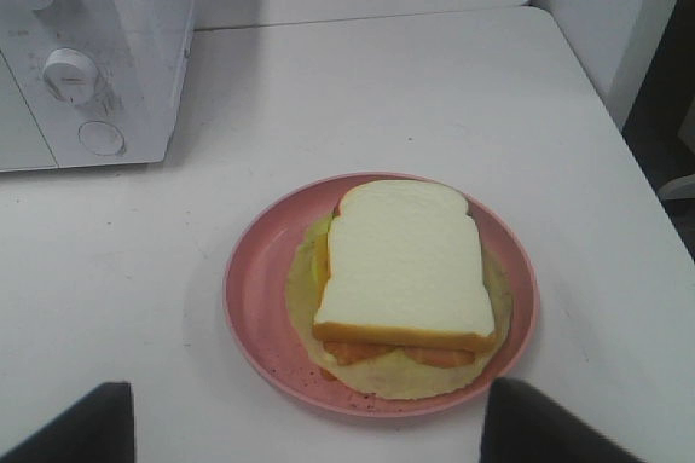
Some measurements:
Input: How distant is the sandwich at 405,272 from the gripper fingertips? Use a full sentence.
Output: Right now, the sandwich at 405,272 is 282 mm from the gripper tips.
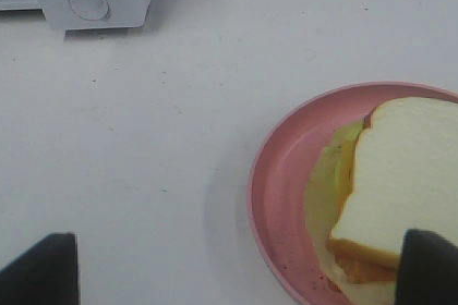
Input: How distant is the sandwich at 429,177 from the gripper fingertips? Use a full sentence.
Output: Right now, the sandwich at 429,177 is 263 mm from the gripper tips.
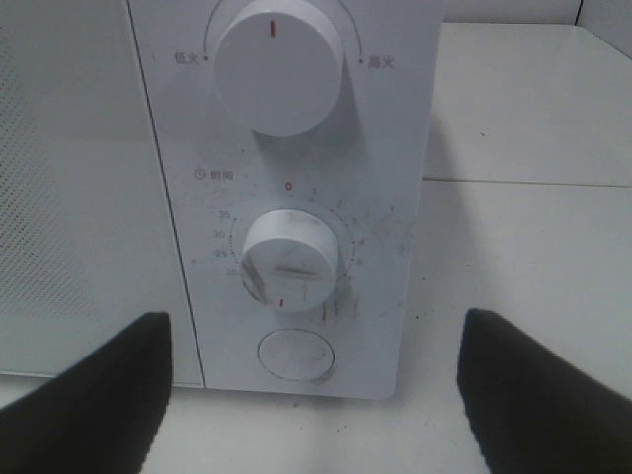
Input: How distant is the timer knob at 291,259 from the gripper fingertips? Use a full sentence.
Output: Right now, the timer knob at 291,259 is 58 mm from the gripper tips.
